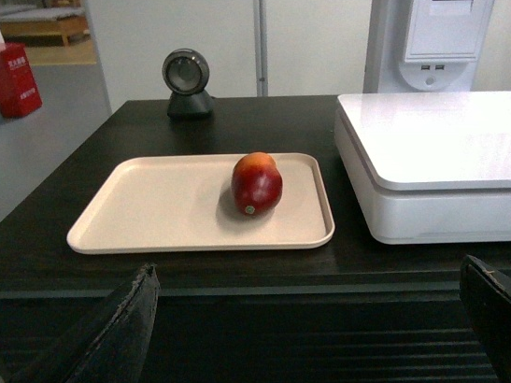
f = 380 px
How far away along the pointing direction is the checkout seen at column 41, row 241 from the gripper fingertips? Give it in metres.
The forward offset of the checkout seen at column 41, row 241 from the gripper's fingertips along the approach axis is 0.268 m.
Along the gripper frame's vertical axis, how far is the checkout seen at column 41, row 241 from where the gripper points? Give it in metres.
The up/down offset of the checkout seen at column 41, row 241 from the tool axis, in the gripper's frame, is 0.209 m down.
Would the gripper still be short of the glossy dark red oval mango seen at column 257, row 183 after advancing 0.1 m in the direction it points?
Yes.
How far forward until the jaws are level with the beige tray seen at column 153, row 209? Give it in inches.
The axial distance from the jaws to the beige tray seen at column 153, row 209 is 12.8 in.
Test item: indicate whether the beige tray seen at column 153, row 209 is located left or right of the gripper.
The beige tray seen at column 153, row 209 lies to the gripper's left.
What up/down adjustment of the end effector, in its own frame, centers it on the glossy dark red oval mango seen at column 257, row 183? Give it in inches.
The TCP, moving up or down in the gripper frame to center on the glossy dark red oval mango seen at column 257, row 183, needs to go 6.0 in down.
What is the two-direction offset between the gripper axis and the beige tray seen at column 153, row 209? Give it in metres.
The sideways and vertical offset from the gripper's axis to the beige tray seen at column 153, row 209 is 0.161 m left and 0.204 m down.
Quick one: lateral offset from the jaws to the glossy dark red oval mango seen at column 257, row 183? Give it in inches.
Measured sideways from the fingers, the position of the glossy dark red oval mango seen at column 257, row 183 is 1.0 in left.
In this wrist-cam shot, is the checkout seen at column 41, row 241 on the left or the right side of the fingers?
Aligning the TCP with the checkout seen at column 41, row 241 requires a shift to the left.
